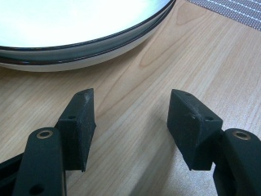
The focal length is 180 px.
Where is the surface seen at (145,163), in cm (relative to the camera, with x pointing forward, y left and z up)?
(9.8, -0.8, -3.6)

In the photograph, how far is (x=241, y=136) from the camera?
6.9cm

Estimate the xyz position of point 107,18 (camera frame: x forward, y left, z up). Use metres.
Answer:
(0.144, 0.019, 0.065)

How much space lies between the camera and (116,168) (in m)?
0.095

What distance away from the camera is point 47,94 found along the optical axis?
114 mm

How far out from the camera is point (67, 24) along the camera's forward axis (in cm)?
13.7

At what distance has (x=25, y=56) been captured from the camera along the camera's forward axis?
0.083 meters

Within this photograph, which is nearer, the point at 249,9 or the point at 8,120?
the point at 8,120

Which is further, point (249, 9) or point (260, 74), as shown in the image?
point (249, 9)

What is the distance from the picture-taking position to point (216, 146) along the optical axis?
0.073m

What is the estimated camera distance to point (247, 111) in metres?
0.120

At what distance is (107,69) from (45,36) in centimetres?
5.4

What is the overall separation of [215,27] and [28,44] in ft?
0.504

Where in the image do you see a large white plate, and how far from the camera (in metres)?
[53, 28], 0.134 metres

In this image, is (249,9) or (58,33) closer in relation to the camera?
(58,33)

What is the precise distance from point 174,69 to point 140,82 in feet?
0.093

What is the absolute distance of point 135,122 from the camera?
4.31 inches

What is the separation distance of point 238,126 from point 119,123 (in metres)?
0.073
